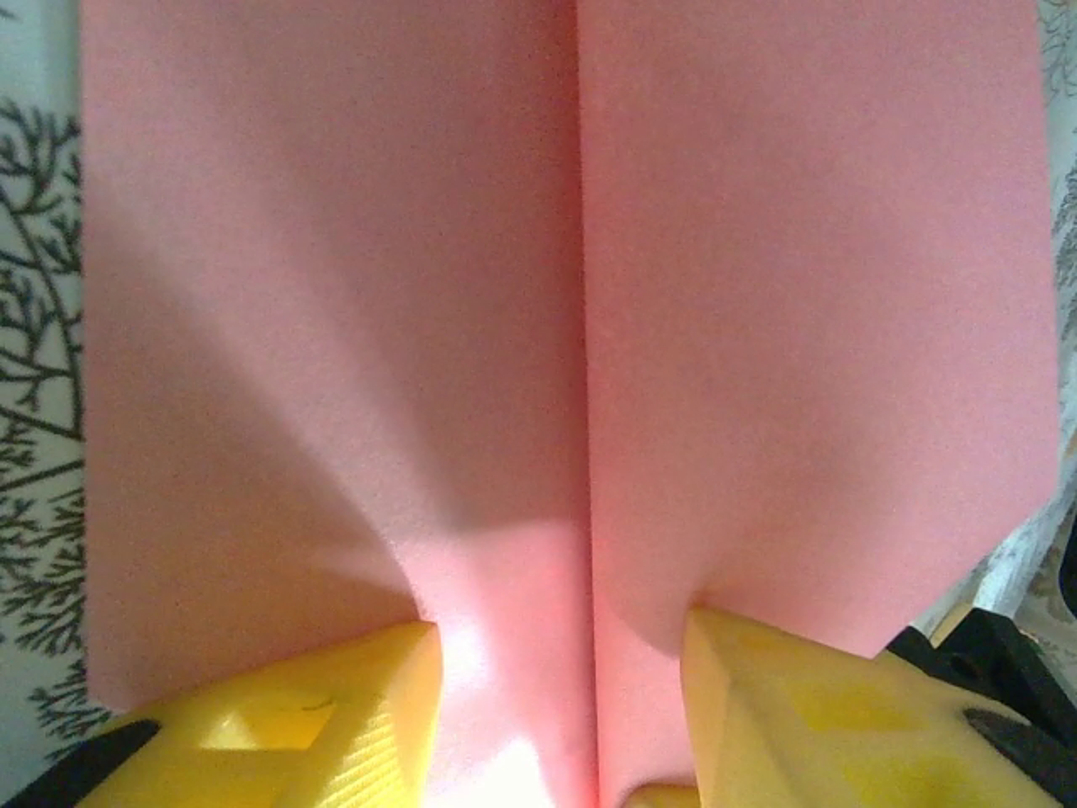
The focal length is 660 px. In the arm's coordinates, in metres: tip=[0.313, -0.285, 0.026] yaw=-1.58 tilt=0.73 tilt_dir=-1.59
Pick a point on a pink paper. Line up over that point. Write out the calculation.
Pink paper: pixel (334, 310)
Going straight down, the gripper lands at: (527, 620)
Gap right in the image ≈ -0.019 m
Gap up in the image ≈ 0.052 m
Image right, in the arm's axes = (cos(yaw), sin(yaw)) = (cos(-1.58), sin(-1.58)) = (-0.009, -1.000)
Image up, in the arm's axes = (-sin(yaw), cos(yaw)) = (1.000, -0.009)
Move = gap right * image right + gap up * image up = -0.019 * (-0.009, -1.000) + 0.052 * (1.000, -0.009) = (0.052, 0.019) m
Target = tip + move = (0.313, -0.285) + (0.052, 0.019) = (0.365, -0.266) m
Distance to move = sqrt(0.052^2 + 0.019^2) = 0.055 m
Lined up to begin with (within 0.02 m)? 0.055 >= 0.02, so no
